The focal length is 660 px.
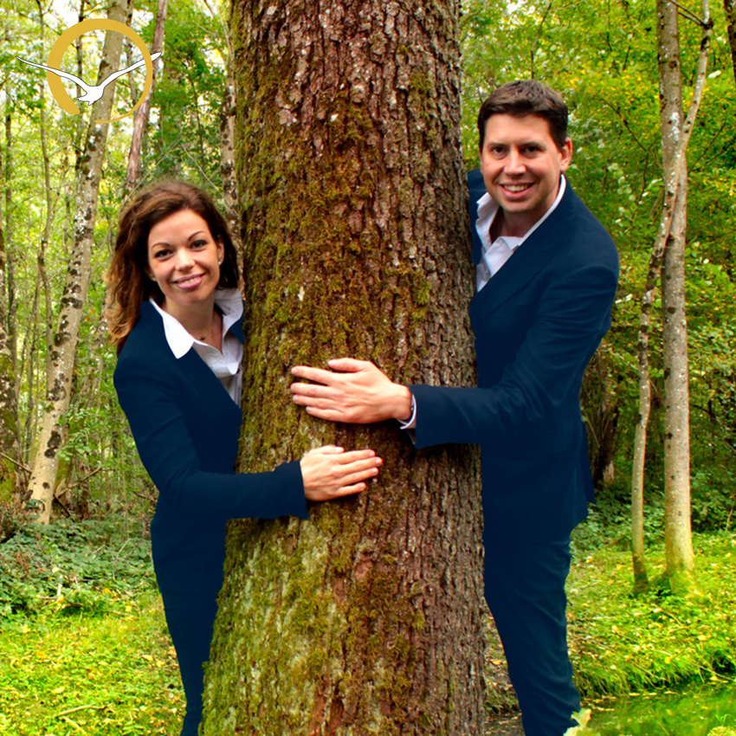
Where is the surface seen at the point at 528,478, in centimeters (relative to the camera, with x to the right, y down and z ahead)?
(58, 40, 239)

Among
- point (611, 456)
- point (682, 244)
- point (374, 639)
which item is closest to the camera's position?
point (374, 639)

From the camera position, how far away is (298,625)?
1.84 metres

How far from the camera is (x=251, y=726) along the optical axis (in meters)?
1.85

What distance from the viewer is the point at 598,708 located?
16.1 feet

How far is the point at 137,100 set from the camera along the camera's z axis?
11.5m

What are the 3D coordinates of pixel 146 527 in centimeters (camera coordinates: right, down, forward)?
(-312, 225, 929)

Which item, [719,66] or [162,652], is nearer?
[162,652]

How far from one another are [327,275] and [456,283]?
44cm

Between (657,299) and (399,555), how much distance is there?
31.2 feet

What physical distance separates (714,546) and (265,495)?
9.64 metres

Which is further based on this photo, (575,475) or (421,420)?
(575,475)

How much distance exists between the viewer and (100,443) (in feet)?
30.2

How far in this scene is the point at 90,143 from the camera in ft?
27.9

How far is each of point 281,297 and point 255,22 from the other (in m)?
0.93

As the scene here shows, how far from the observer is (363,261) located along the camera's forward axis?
1.98 m

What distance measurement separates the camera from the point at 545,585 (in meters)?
2.42

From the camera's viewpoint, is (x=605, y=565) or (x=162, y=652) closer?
(x=162, y=652)

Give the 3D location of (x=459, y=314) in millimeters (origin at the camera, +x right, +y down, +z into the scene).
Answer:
(297, -173, 2143)

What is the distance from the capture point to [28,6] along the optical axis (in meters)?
12.5

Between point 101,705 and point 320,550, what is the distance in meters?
3.08

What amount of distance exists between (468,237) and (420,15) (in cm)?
72

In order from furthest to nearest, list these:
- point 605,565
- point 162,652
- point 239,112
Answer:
1. point 605,565
2. point 162,652
3. point 239,112
